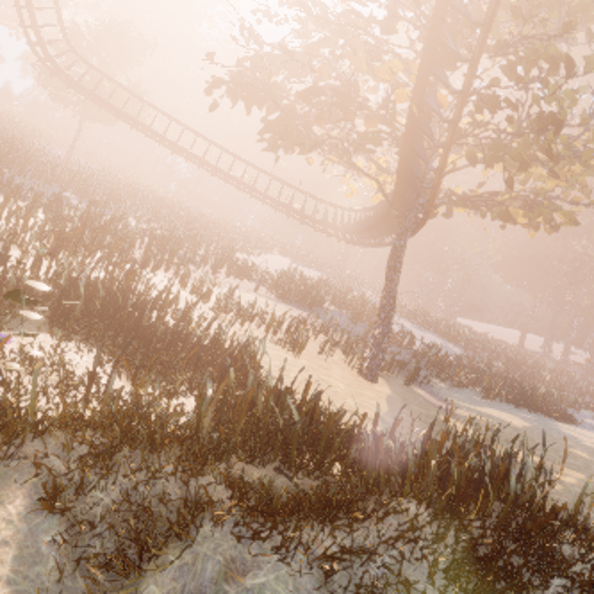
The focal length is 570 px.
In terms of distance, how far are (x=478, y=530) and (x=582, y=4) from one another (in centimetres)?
1740

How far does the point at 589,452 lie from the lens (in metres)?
20.4

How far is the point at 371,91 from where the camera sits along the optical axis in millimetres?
20692

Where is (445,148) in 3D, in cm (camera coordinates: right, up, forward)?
(446, 437, 1654)

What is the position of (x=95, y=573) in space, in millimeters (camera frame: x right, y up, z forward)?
(-2229, -3138, 6730)

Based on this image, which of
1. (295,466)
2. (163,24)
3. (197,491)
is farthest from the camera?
(163,24)

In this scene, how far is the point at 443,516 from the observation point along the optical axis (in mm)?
8556

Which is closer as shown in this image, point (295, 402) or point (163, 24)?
point (295, 402)

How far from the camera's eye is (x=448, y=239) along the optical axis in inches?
2504

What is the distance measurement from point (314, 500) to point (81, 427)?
130 inches

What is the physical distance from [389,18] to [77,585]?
14995mm

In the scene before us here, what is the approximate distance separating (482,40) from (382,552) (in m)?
12.0

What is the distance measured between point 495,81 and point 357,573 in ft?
45.6

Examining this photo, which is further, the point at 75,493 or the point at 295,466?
the point at 295,466

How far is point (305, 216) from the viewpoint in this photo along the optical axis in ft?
122

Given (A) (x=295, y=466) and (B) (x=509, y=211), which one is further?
(B) (x=509, y=211)

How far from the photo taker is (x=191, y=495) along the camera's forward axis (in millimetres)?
7410

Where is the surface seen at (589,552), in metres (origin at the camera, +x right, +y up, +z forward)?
(5.28, -4.58, 9.61)

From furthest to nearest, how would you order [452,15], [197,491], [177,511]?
[452,15] → [197,491] → [177,511]

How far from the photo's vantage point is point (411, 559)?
7.64 meters

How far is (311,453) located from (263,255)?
1439 inches

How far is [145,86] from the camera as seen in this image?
7693 cm

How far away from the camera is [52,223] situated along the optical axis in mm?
21616
